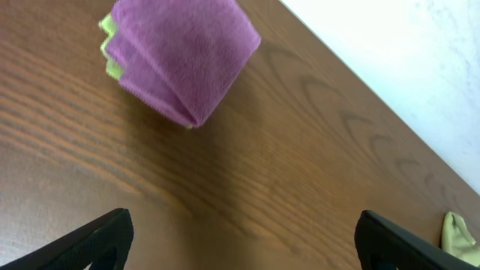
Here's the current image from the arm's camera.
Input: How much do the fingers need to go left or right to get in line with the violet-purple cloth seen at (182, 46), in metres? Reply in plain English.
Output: That's 0.053 m left.
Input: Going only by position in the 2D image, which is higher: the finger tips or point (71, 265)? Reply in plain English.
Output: In the 2D image, the finger tips appear higher than point (71, 265).
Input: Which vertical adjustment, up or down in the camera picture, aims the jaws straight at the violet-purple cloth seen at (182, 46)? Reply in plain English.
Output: Up in the wrist-cam view.
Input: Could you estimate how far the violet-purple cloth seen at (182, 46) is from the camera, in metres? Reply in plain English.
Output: The violet-purple cloth seen at (182, 46) sits about 0.216 m away.
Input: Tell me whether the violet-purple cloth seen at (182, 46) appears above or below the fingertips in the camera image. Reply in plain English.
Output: In the camera image, the violet-purple cloth seen at (182, 46) is above the fingertips.
